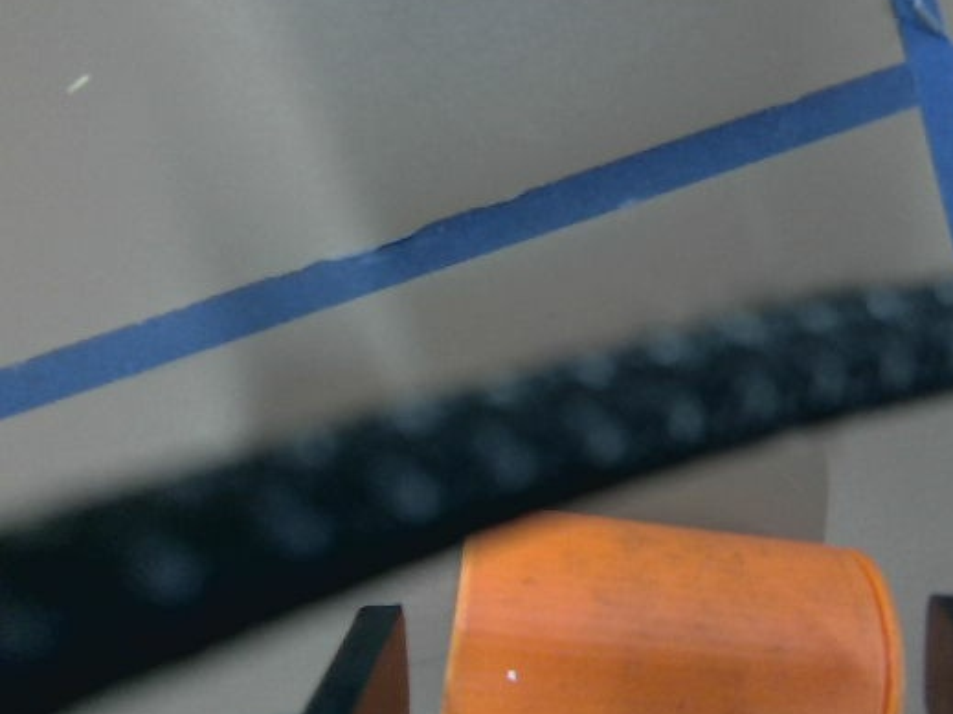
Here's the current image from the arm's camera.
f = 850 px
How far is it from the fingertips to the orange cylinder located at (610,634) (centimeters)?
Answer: 1.6 cm.
